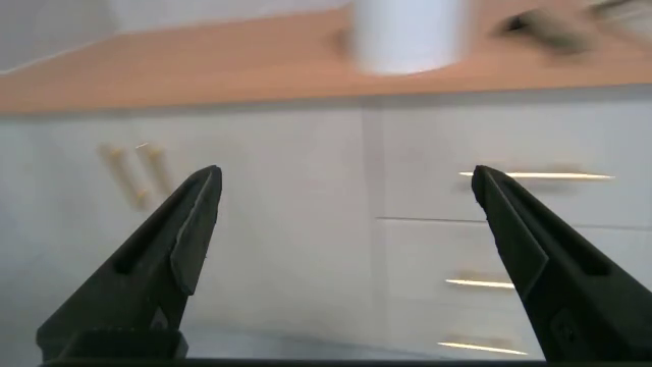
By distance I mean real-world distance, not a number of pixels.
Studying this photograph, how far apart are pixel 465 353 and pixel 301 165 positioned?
0.61 metres

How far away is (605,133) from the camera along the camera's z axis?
40.7 centimetres

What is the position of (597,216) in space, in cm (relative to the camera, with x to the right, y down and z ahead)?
(40.0, 5.0, 48.2)

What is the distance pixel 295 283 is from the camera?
2.395ft

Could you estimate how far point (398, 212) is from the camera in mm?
544

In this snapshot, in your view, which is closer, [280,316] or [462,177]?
[462,177]

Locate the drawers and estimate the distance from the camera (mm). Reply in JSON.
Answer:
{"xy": [446, 250], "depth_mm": 574}

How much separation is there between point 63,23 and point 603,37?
1.15 m

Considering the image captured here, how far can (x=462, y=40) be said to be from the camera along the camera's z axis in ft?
1.52

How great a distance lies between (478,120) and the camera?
0.43 metres

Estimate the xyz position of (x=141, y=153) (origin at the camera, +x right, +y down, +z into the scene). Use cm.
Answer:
(-30.6, -4.9, 55.8)

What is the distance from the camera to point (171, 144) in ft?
1.79

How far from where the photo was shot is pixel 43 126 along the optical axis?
0.58 m

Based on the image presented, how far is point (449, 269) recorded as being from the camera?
1.979 feet

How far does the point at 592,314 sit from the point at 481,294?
0.63 metres

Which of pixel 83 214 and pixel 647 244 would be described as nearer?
pixel 647 244

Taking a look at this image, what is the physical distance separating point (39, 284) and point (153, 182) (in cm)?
53.4

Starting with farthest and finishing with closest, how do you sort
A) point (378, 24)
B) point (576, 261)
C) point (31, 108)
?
1. point (31, 108)
2. point (378, 24)
3. point (576, 261)
